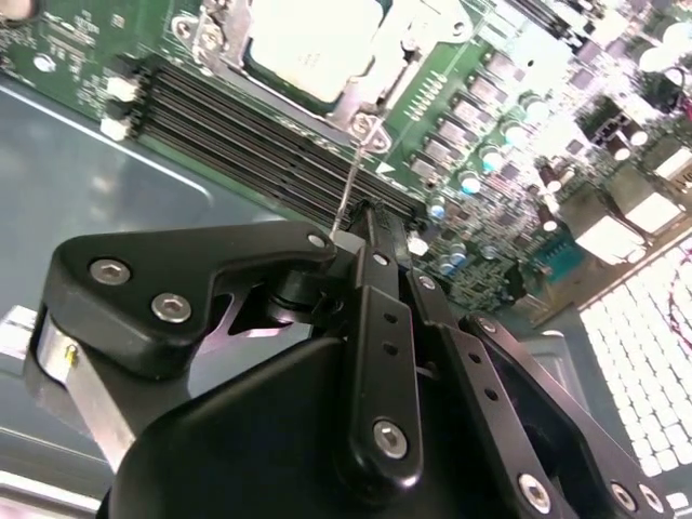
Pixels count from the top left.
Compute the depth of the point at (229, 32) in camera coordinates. 6.6 inches
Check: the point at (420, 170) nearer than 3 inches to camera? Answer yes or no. no
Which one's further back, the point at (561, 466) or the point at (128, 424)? the point at (561, 466)
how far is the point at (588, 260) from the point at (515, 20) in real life 4.6 inches
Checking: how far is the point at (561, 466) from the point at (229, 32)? 7.1 inches
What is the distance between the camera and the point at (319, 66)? 6.7 inches
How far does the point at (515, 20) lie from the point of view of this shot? 6.3 inches
